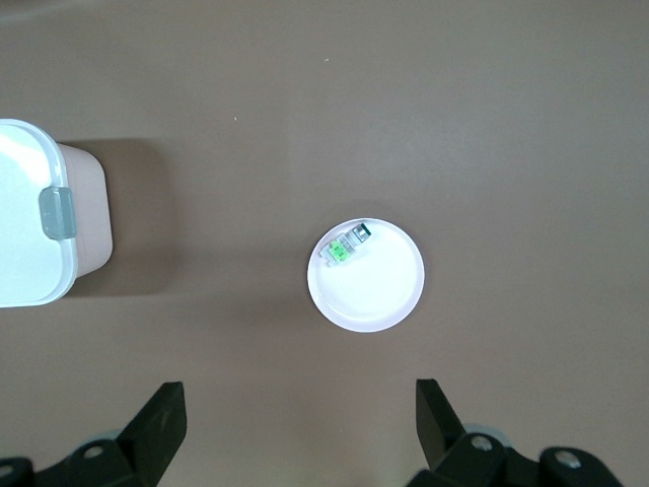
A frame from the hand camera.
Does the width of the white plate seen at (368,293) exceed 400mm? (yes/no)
no
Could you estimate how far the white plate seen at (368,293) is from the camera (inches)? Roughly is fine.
25in
